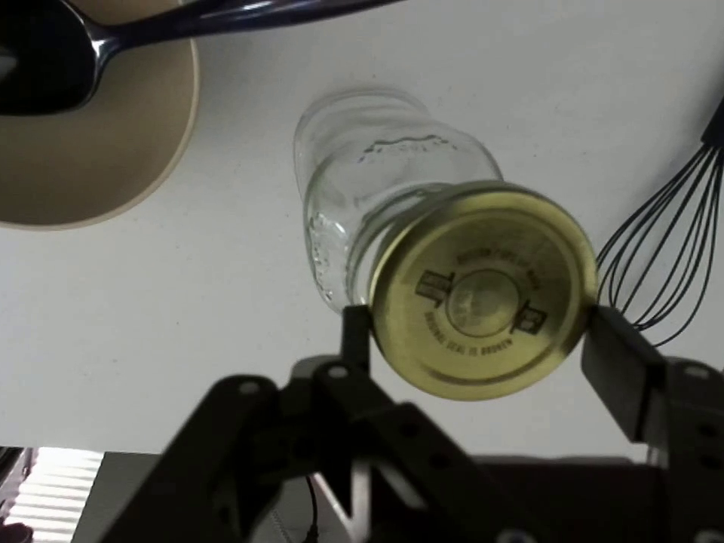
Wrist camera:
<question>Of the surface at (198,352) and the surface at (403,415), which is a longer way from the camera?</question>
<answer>The surface at (198,352).</answer>
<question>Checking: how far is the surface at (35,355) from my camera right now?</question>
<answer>0.366 m.</answer>
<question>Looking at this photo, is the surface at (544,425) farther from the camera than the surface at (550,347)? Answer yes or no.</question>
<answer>Yes.</answer>
